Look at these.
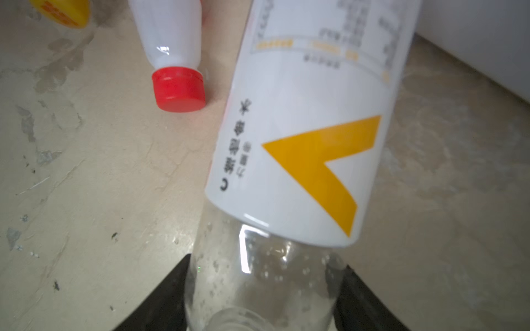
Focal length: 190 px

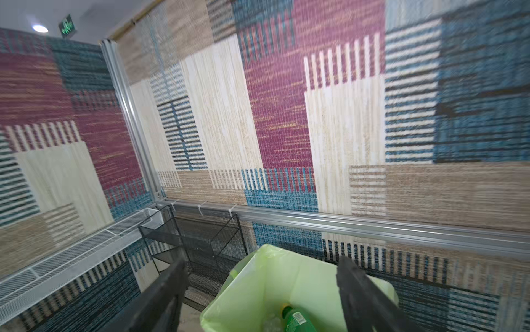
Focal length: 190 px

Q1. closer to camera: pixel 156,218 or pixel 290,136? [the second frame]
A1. pixel 290,136

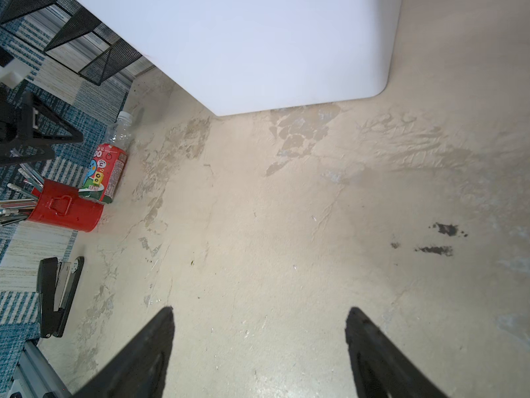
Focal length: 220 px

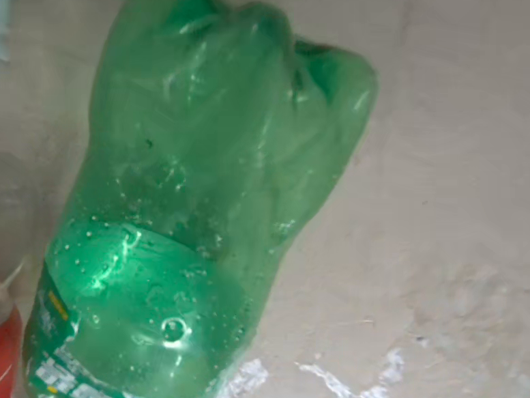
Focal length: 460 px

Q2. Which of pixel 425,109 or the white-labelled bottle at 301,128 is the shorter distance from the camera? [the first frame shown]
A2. the white-labelled bottle at 301,128

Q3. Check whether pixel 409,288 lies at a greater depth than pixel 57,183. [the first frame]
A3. no

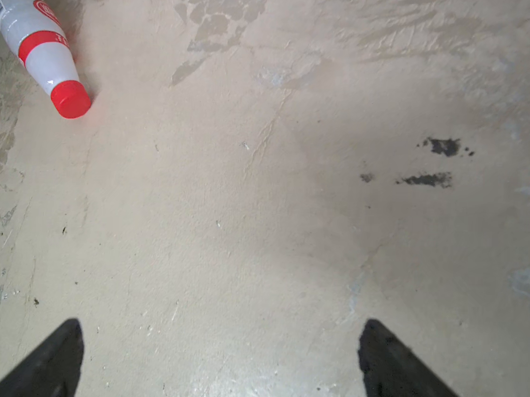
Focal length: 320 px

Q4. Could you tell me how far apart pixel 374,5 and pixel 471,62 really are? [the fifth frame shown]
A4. 62 millimetres

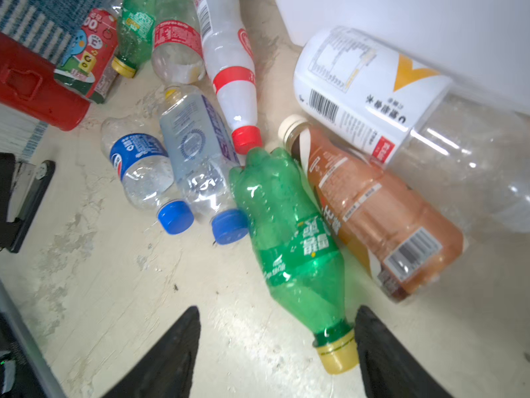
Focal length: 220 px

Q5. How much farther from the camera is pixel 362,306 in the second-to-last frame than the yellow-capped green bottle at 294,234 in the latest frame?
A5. 27 millimetres

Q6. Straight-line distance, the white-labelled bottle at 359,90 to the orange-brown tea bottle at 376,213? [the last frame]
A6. 79 millimetres

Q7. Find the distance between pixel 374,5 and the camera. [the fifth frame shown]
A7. 194 millimetres

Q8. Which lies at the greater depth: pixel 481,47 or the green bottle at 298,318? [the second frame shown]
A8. the green bottle at 298,318

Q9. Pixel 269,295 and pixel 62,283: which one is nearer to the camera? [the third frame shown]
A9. pixel 269,295

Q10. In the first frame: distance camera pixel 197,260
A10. 69 millimetres

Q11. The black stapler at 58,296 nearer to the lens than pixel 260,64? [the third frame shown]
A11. no

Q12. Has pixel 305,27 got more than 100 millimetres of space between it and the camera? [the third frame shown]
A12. yes

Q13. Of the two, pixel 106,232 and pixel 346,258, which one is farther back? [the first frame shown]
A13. pixel 106,232

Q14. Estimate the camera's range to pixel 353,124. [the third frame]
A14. 252 millimetres

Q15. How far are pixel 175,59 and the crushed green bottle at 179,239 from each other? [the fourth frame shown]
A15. 36 millimetres

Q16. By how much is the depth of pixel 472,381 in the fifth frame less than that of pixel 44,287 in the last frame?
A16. 189 millimetres

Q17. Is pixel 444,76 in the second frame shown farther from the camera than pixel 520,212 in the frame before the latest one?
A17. yes

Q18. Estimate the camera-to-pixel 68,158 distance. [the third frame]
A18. 605 millimetres

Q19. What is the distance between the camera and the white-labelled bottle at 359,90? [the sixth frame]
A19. 148 millimetres

